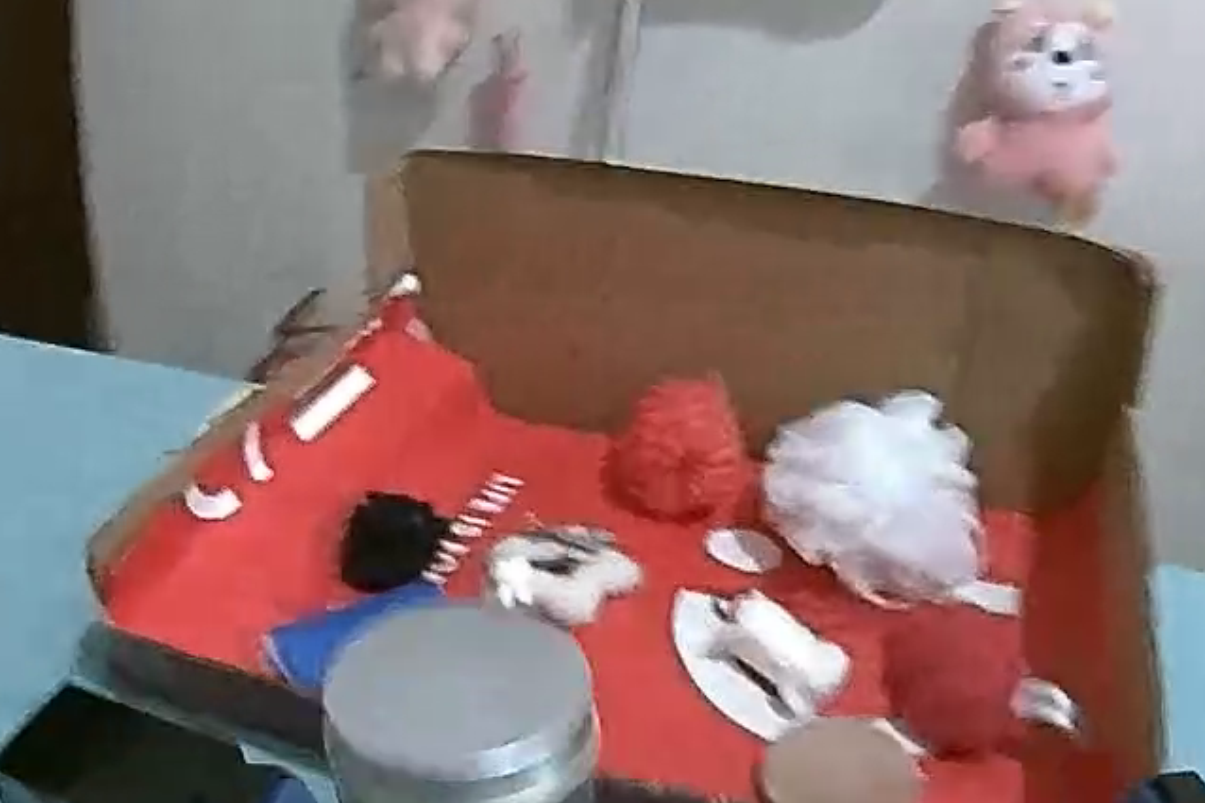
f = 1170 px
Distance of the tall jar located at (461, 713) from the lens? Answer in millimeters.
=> 226
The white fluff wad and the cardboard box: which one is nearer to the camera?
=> white fluff wad
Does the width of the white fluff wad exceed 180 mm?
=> no
